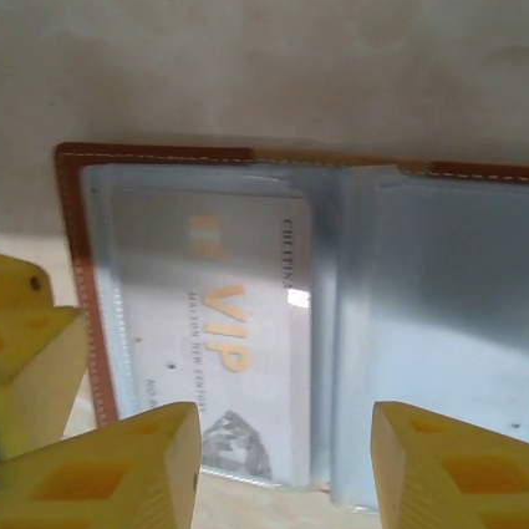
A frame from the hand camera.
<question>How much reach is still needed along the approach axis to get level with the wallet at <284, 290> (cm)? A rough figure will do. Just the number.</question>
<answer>4</answer>
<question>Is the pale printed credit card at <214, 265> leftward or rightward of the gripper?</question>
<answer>left</answer>
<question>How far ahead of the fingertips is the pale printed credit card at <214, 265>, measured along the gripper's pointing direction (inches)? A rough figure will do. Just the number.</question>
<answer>2</answer>
